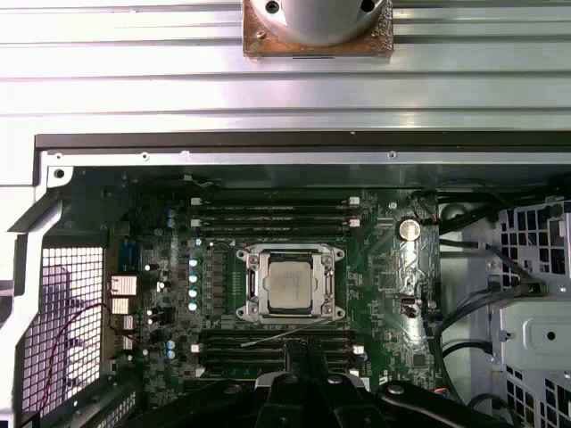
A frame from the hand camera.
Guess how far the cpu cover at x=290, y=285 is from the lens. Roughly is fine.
~33 cm.
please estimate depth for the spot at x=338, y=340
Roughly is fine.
~34 cm.
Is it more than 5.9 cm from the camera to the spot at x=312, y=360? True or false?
True.
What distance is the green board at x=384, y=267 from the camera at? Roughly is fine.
~34 cm.
